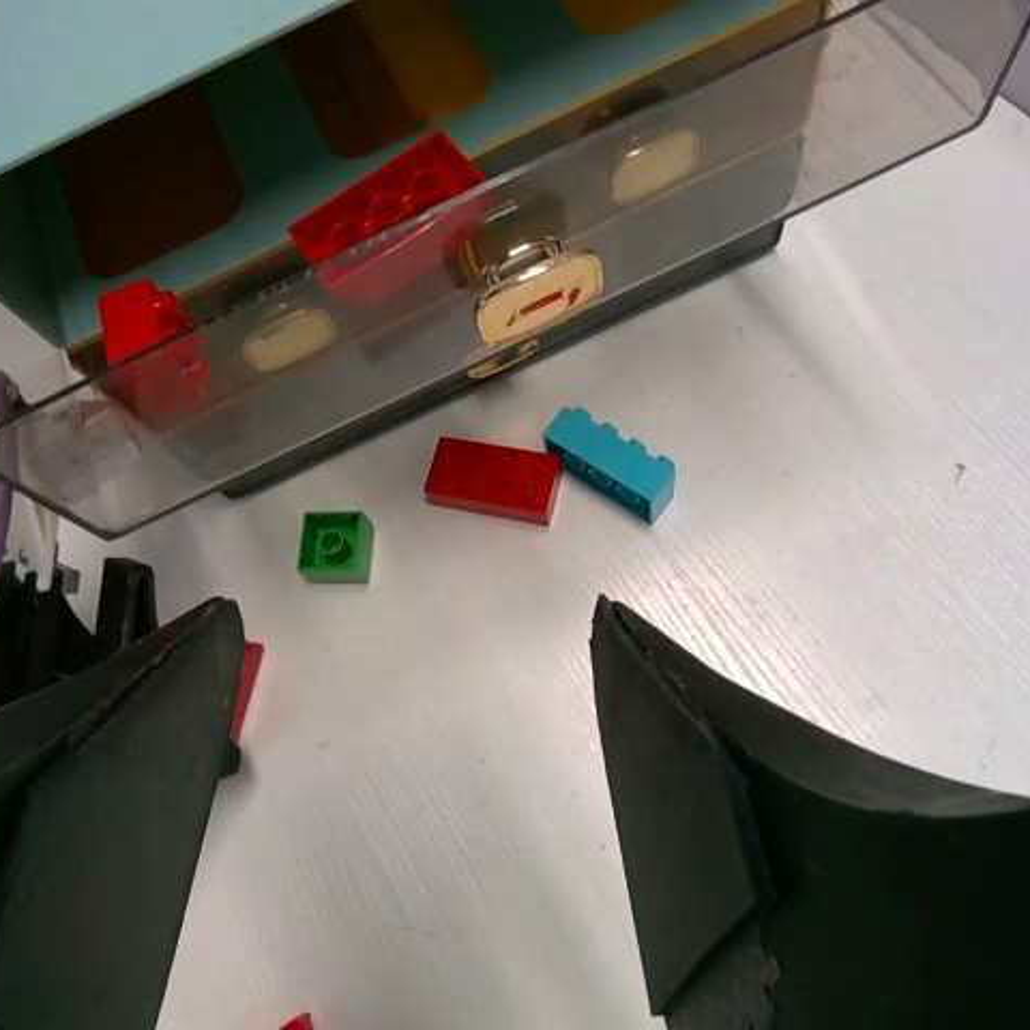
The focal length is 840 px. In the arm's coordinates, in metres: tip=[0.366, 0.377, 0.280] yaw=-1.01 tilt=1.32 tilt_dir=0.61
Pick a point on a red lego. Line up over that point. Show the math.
Red lego: at (492, 479)
Where the gripper would land: (548, 795)
Error right in the picture ≈ -0.020 m
Error up in the picture ≈ 0.150 m
Picture right, in the arm's axes = (cos(yaw), sin(yaw)) = (cos(-1.01), sin(-1.01)) = (0.532, -0.847)
Picture up, in the arm's axes = (-sin(yaw), cos(yaw)) = (0.847, 0.532)
Move = error right × picture right + error up × picture up = -0.020 × (0.532, -0.847) + 0.150 × (0.847, 0.532) = (0.116, 0.097) m
Goal = tip + move = (0.366, 0.377) + (0.116, 0.097) = (0.482, 0.474) m
Distance to move = √(0.116² + 0.097²) = 0.151 m
Lined up before the move (within 0.02 m)? 0.151 ≥ 0.02, so no
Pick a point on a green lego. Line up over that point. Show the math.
Green lego: at (331, 541)
Where the gripper would land: (548, 795)
Error right in the picture ≈ -0.104 m
Error up in the picture ≈ 0.124 m
Picture right, in the arm's axes = (cos(yaw), sin(yaw)) = (cos(-1.01), sin(-1.01)) = (0.532, -0.847)
Picture up, in the arm's axes = (-sin(yaw), cos(yaw)) = (0.847, 0.532)
Move = error right × picture right + error up × picture up = -0.104 × (0.532, -0.847) + 0.124 × (0.847, 0.532) = (0.050, 0.154) m
Goal = tip + move = (0.366, 0.377) + (0.050, 0.154) = (0.416, 0.531) m
Distance to move = √(0.050² + 0.154²) = 0.162 m
Lined up before the move (within 0.02 m)? 0.162 ≥ 0.02, so no
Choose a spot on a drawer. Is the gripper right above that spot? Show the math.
Drawer: at (471, 258)
Where the gripper would land: (548, 795)
Error right in the picture ≈ 0.003 m
Error up in the picture ≈ 0.119 m
Picture right, in the arm's axes = (cos(yaw), sin(yaw)) = (cos(-1.01), sin(-1.01)) = (0.532, -0.847)
Picture up, in the arm's axes = (-sin(yaw), cos(yaw)) = (0.847, 0.532)
Move = error right × picture right + error up × picture up = 0.003 × (0.532, -0.847) + 0.119 × (0.847, 0.532) = (0.102, 0.061) m
Goal = tip + move = (0.366, 0.377) + (0.102, 0.061) = (0.468, 0.438) m
Distance to move = √(0.102² + 0.061²) = 0.119 m
Lined up (within 0.02 m)? 0.119 ≥ 0.02, so no
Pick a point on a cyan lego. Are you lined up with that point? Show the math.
Cyan lego: at (608, 462)
Where the gripper would land: (548, 795)
Error right in the picture ≈ 0.038 m
Error up in the picture ≈ 0.146 m
Picture right, in the arm's axes = (cos(yaw), sin(yaw)) = (cos(-1.01), sin(-1.01)) = (0.532, -0.847)
Picture up, in the arm's axes = (-sin(yaw), cos(yaw)) = (0.847, 0.532)
Move = error right × picture right + error up × picture up = 0.038 × (0.532, -0.847) + 0.146 × (0.847, 0.532) = (0.144, 0.045) m
Goal = tip + move = (0.366, 0.377) + (0.144, 0.045) = (0.510, 0.422) m
Distance to move = √(0.144² + 0.045²) = 0.151 m
Lined up (within 0.02 m)? 0.151 ≥ 0.02, so no
